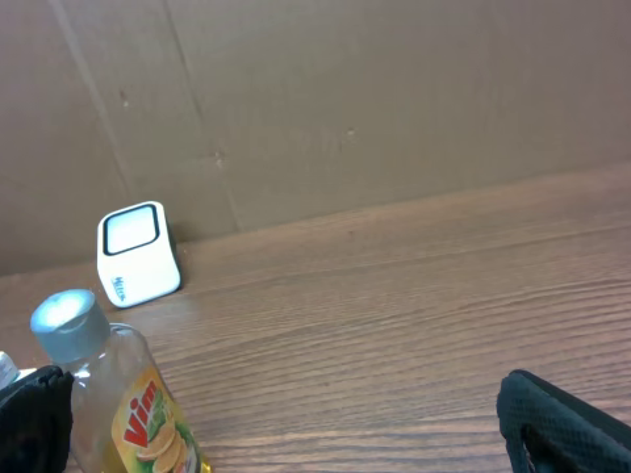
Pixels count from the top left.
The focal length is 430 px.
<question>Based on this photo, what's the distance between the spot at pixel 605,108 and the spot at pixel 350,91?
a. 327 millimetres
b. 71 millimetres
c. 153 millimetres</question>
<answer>a</answer>
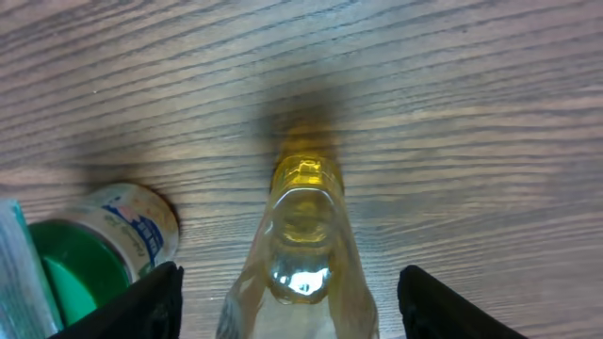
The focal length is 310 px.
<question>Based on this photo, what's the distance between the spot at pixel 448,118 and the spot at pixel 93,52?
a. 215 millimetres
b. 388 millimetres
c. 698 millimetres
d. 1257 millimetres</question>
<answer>a</answer>
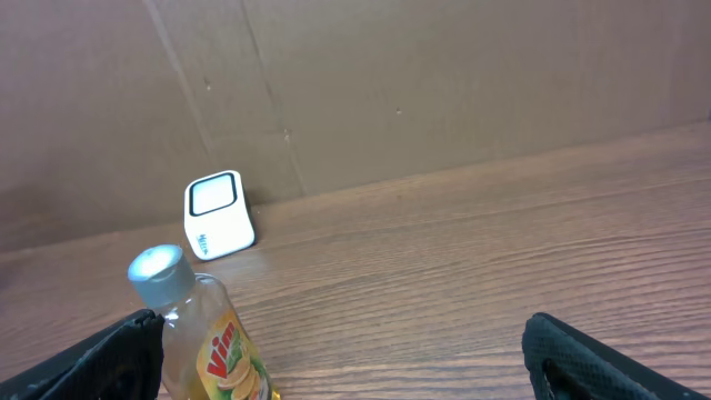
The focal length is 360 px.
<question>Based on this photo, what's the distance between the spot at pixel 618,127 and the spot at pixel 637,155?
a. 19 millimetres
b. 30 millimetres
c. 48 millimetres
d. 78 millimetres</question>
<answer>d</answer>
